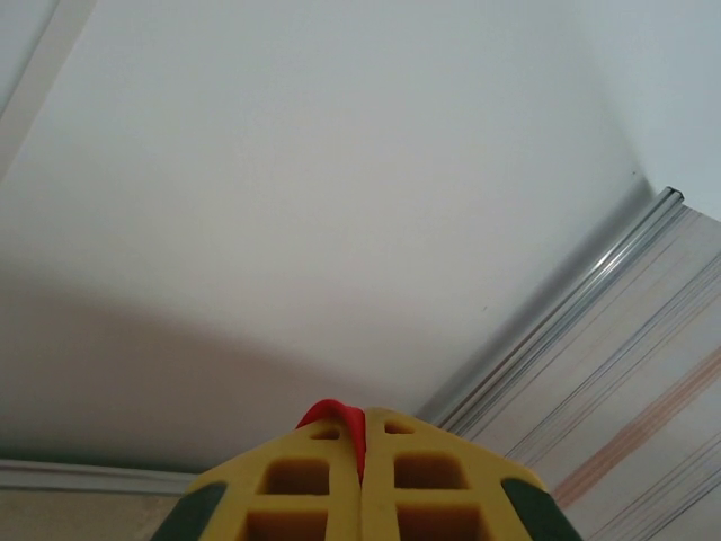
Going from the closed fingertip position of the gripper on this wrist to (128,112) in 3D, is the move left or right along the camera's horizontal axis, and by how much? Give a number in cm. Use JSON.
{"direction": "left", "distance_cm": 25.3}

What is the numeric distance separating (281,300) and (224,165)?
244 millimetres

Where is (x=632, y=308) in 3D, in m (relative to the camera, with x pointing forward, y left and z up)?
(0.844, -0.537, -0.079)

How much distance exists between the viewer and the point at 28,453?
2.223 feet

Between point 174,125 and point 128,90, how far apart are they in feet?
0.187

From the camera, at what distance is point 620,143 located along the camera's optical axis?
0.816 meters

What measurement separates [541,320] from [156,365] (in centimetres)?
76.4

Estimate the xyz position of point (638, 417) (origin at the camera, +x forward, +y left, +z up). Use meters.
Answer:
(0.774, -0.503, -0.267)

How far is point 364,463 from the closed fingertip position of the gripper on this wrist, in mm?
26

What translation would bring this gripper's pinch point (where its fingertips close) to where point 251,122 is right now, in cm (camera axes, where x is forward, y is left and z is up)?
(44.7, 12.9, 21.4)

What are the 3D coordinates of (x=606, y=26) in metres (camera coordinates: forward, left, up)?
(0.646, -0.373, 0.358)

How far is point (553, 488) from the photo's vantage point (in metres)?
0.825

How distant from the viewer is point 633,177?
0.884 meters

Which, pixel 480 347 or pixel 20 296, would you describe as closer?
pixel 20 296

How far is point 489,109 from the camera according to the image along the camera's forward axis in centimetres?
66.1

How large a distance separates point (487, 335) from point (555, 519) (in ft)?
3.235

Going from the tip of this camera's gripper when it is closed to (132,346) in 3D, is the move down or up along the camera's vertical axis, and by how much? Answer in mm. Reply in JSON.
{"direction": "down", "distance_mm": 84}

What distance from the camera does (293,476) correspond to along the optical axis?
7.2 cm

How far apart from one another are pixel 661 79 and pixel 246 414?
91.7 centimetres

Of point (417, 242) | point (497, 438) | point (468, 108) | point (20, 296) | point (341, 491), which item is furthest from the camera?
point (497, 438)

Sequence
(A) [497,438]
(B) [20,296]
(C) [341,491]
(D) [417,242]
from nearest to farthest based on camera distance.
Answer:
(C) [341,491] → (B) [20,296] → (D) [417,242] → (A) [497,438]

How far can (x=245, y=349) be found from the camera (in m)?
0.742

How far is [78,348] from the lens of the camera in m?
0.624

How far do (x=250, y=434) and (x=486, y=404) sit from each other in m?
0.510

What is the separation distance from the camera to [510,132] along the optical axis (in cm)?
70.1

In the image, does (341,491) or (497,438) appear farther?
(497,438)

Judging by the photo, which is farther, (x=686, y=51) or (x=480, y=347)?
(x=480, y=347)
